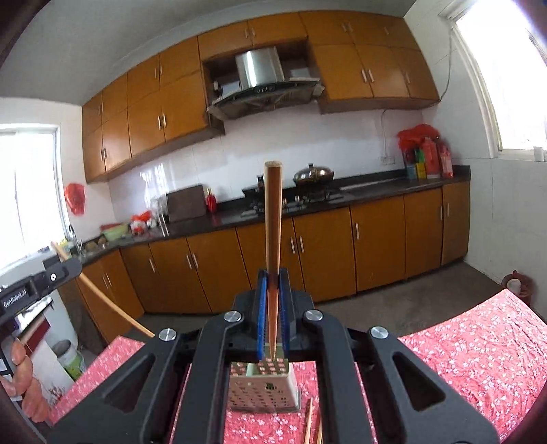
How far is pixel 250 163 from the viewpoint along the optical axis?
1.896m

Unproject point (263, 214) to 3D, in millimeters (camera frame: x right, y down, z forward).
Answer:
(-68, -51, 1440)

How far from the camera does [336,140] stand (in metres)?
1.791

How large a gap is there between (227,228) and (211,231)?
127mm

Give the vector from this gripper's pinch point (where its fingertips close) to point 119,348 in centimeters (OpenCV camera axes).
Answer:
(-48.6, 36.4, 31.3)

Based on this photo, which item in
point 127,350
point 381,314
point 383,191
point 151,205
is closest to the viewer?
point 127,350

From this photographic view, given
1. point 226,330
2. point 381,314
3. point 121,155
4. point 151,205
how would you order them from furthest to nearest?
point 151,205 → point 121,155 → point 381,314 → point 226,330

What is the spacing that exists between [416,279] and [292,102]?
74.30 inches

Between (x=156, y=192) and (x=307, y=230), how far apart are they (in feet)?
5.475

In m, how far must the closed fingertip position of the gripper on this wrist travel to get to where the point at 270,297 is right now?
0.014

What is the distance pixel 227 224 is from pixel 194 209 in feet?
2.299

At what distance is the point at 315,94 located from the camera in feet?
4.991

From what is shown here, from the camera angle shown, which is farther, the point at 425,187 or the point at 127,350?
the point at 425,187

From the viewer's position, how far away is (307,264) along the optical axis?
1.452m

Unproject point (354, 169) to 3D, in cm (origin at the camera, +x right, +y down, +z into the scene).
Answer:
(75.2, -49.4, 183.2)

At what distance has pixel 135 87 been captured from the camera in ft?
4.622

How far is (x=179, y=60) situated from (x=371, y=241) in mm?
2205

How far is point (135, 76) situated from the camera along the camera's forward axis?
1.376 metres

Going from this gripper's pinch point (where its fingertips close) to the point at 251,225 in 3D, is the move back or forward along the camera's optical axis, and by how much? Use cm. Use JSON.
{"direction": "forward", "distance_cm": 128.1}

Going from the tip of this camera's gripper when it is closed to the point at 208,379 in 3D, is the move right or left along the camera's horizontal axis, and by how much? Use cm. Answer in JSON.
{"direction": "left", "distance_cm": 2.0}

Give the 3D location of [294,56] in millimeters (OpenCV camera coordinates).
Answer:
(200, -1586, 1563)

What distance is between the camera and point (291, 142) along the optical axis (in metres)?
1.829

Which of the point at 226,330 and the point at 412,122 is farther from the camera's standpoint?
the point at 412,122

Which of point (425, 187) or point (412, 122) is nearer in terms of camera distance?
point (425, 187)

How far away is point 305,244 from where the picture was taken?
4.643ft

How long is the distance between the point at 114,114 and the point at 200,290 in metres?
1.940

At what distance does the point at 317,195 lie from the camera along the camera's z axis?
1.565 m
